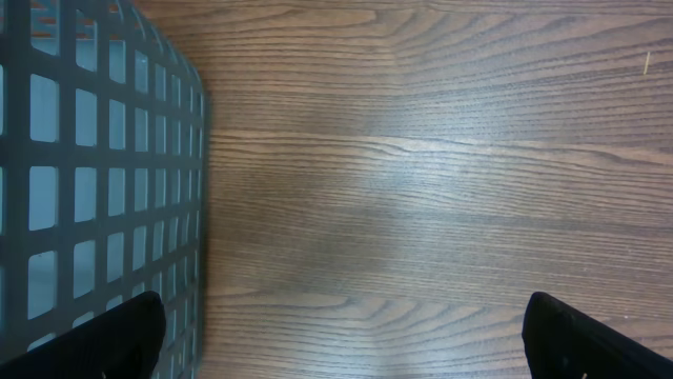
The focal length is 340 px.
left/right distance from the fingertips to the grey basket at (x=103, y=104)
Approximately 13.1 centimeters left.
To point my fingers straight at the grey basket, up or down in my image?
Nudge it up.
depth from camera for the grey basket
About 19.0 centimeters from the camera.
